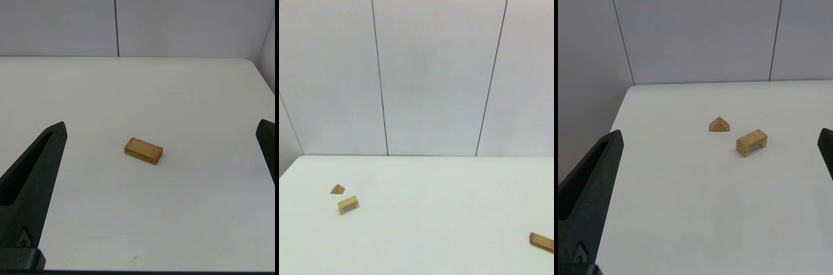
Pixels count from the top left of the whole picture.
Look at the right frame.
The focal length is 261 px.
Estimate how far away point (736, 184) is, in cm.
48.8
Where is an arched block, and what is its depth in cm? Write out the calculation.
Pixel: (751, 143)
Endpoints: (736, 150), (766, 135)
Size in pixels = sqrt((766 - 736)**2 + (150 - 135)**2) = 34 px
Real size ~ 7.0 cm
Depth = focal length * real size / size in pixels = 261 * 7.0 / 34 = 53.7 cm
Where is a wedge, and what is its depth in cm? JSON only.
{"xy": [719, 124], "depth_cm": 59.8}
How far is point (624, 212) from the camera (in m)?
0.45
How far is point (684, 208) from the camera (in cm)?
45.4
